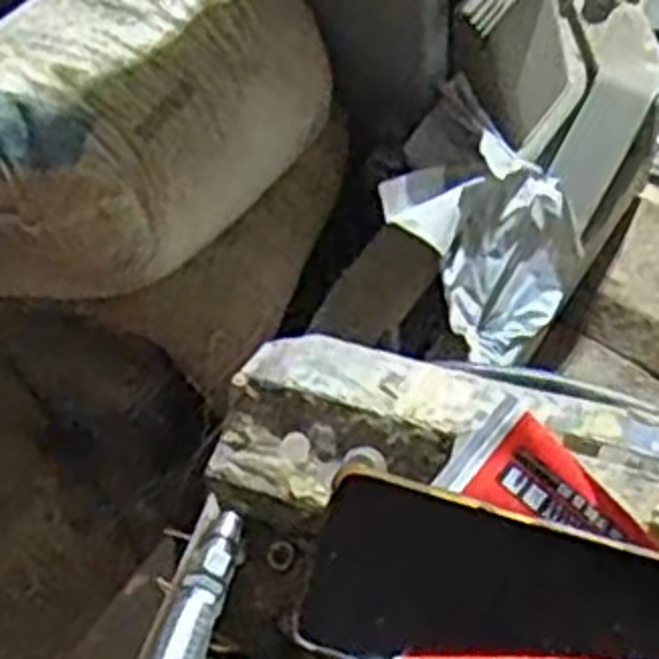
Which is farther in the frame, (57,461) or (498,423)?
(57,461)

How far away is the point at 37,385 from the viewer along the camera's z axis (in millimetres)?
1468

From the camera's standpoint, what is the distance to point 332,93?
4.417 feet

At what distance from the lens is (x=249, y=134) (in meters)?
1.18

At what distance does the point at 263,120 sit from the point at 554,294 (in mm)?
434

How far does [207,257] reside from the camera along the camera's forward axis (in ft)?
4.30

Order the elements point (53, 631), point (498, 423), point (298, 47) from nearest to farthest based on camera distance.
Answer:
point (498, 423) → point (298, 47) → point (53, 631)

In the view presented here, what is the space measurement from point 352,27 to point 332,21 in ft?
0.09

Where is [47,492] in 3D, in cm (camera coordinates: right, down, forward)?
(-37.4, 21.7, 154.2)

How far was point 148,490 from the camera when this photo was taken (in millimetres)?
1430

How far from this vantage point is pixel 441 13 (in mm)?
1278

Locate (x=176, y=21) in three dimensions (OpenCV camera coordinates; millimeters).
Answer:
(-156, -317, 1220)

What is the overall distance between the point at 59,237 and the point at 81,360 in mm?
375

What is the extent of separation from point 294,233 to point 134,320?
0.730 ft

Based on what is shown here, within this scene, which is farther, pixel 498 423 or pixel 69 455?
pixel 69 455

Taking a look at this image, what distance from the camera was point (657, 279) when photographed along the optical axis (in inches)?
59.54

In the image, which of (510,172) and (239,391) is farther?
(510,172)

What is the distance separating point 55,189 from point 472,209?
0.51m

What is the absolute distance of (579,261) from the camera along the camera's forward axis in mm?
1431

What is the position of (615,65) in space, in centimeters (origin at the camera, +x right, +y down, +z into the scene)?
(37.0, -34.0, 149.0)

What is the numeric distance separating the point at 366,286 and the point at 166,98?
297mm

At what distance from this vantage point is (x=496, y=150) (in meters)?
1.35

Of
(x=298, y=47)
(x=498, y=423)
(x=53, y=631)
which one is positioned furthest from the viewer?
(x=53, y=631)
